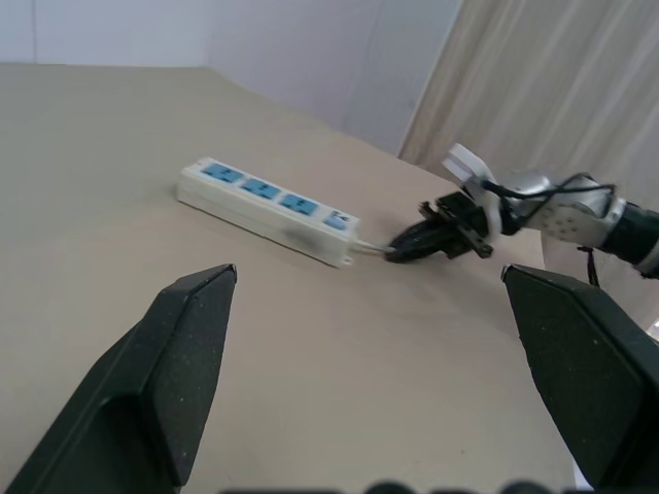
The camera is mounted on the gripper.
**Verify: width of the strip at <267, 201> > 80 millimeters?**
no

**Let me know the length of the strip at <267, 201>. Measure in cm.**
17.9 centimeters

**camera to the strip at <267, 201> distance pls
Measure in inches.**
15.1 inches

